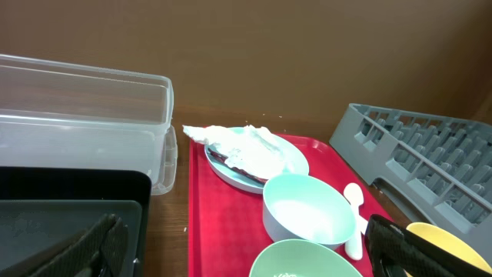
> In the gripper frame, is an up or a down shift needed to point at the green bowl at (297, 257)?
down
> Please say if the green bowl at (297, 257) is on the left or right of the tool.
right
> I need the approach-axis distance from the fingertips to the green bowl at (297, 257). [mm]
108 millimeters
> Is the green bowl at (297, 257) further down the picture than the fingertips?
yes
